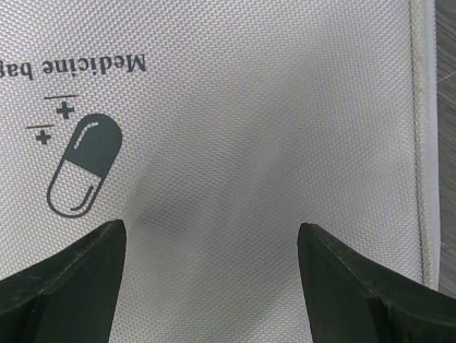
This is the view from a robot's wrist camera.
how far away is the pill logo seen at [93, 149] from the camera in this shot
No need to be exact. 16 centimeters
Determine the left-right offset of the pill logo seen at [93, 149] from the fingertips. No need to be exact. 4 centimeters left
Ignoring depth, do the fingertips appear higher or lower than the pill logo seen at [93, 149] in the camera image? lower
